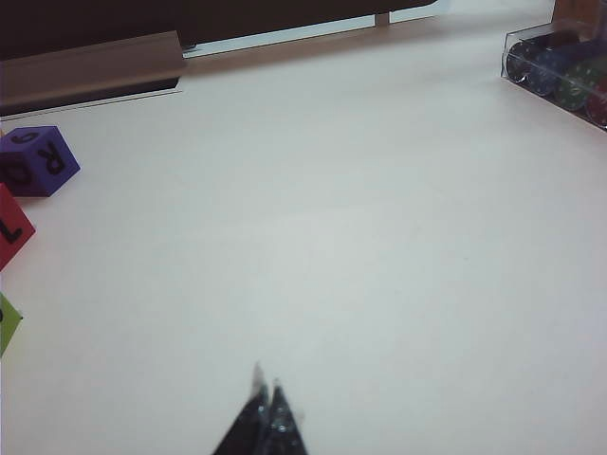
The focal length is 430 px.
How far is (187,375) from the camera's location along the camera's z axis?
236 mm

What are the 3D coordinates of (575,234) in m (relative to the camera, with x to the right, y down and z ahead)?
(0.170, 0.005, 0.277)

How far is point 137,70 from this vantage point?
2.218 feet

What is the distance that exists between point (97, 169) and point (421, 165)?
323 mm

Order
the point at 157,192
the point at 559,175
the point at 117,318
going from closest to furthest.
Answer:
the point at 117,318, the point at 559,175, the point at 157,192

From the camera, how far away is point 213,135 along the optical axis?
470 mm

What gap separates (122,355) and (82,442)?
50 millimetres

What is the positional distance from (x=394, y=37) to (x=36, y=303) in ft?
1.887

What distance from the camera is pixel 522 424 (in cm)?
19.2

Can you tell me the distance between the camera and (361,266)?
0.922 ft

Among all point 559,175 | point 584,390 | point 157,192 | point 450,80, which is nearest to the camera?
point 584,390

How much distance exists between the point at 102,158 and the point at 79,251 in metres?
0.162

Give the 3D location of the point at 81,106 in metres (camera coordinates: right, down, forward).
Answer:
(-0.318, -0.167, 0.606)

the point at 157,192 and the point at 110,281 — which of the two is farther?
the point at 157,192

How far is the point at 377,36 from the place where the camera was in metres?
0.661

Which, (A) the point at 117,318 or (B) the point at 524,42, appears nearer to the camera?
(A) the point at 117,318

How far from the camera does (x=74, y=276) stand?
0.316m

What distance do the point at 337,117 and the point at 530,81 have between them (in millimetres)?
197

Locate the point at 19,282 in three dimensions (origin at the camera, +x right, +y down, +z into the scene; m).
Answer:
(-0.213, 0.042, 0.319)

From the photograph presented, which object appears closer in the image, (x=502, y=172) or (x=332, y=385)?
(x=332, y=385)

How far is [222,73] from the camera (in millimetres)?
629

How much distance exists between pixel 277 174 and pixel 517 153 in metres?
0.203

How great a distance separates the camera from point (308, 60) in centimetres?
61.9
